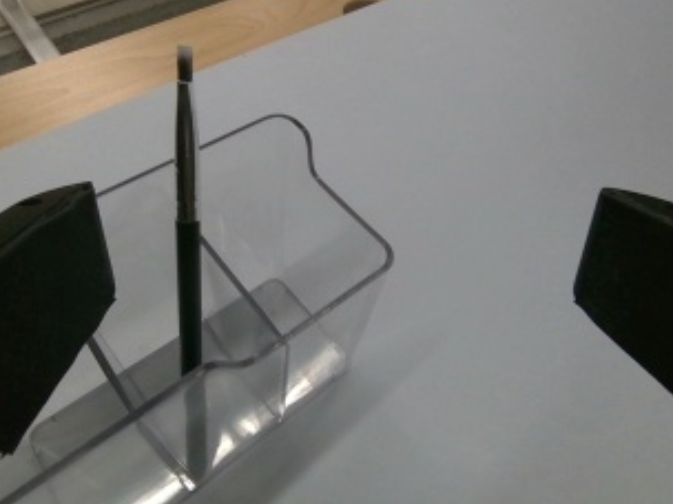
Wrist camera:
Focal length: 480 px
camera proximity pixel x=457, y=171 vs the thin black brush seen at x=189, y=248 ... thin black brush seen at x=189, y=248
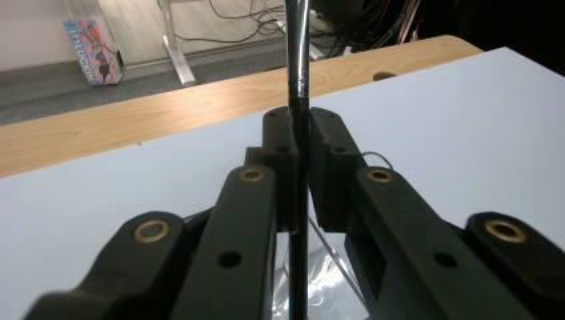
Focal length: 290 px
camera proximity the rod seen at x=297, y=74 vs pixel x=213, y=188 ... rod seen at x=297, y=74
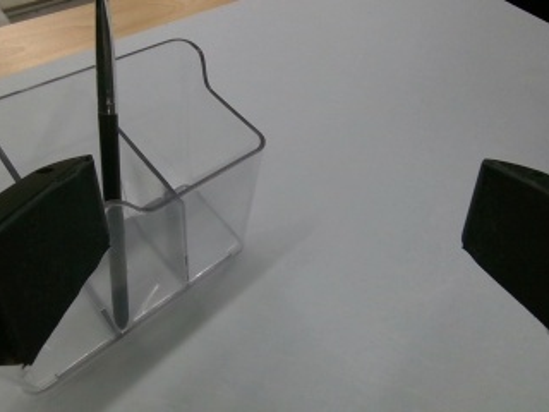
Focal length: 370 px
camera proximity pixel x=244, y=103 vs the upright black pen seen at x=107, y=163 ... upright black pen seen at x=107, y=163
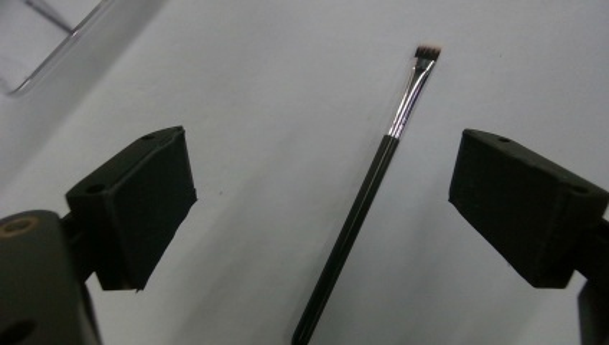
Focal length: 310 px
camera proximity the slim brush seen at x=366, y=194 vs pixel x=480, y=209 ... pixel x=480, y=209
